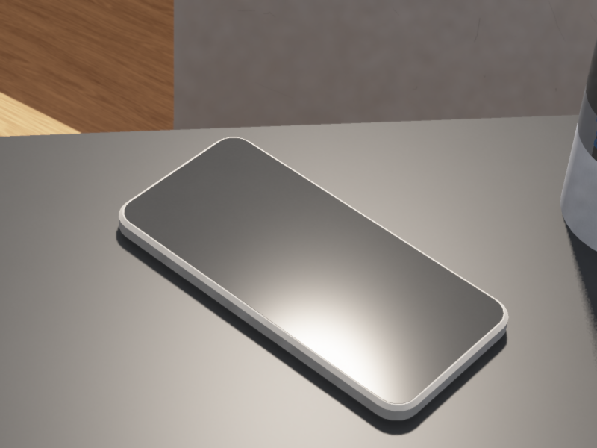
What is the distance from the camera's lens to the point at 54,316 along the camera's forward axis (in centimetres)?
59.2

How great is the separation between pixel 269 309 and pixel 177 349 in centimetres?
3.6

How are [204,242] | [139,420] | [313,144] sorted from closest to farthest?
[139,420] < [204,242] < [313,144]

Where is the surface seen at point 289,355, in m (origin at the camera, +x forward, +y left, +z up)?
(0.585, 0.003, -0.047)

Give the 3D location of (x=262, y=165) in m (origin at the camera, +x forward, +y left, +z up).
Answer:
(0.645, 0.014, 0.023)

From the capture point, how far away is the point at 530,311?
607mm

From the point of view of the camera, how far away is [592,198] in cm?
61.9

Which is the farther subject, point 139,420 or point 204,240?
point 204,240

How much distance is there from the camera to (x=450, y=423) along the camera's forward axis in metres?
0.567

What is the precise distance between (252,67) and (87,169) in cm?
90.8

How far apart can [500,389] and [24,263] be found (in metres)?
0.182

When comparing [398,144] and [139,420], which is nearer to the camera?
[139,420]

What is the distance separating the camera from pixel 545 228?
63.9cm

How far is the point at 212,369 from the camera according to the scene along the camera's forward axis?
1.897ft

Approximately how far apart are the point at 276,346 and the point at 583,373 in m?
0.111

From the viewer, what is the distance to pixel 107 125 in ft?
7.586

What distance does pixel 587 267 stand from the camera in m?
0.625

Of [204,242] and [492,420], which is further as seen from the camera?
[204,242]

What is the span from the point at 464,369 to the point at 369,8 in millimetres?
871

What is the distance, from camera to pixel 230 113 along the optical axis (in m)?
1.604

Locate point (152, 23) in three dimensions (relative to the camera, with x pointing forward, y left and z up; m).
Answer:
(2.487, 0.222, 0.304)

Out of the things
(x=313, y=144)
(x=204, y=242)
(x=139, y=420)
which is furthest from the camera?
(x=313, y=144)

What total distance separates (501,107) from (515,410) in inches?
33.43
